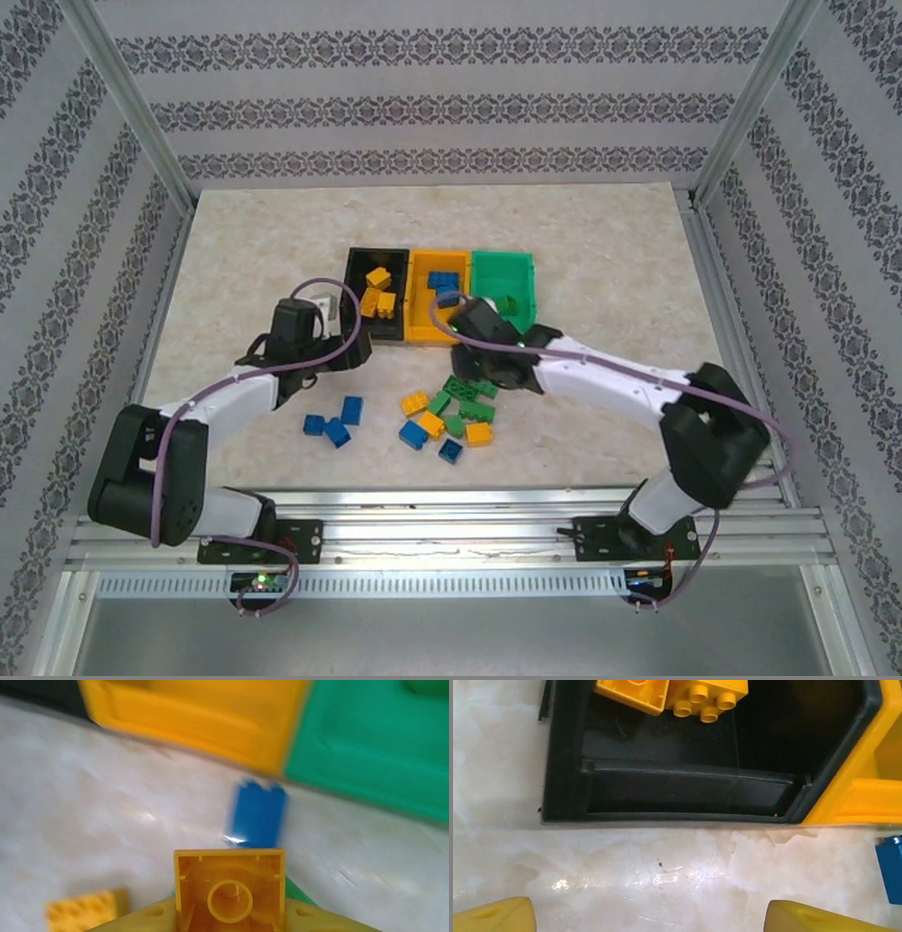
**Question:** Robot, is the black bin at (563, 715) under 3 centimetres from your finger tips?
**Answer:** No.

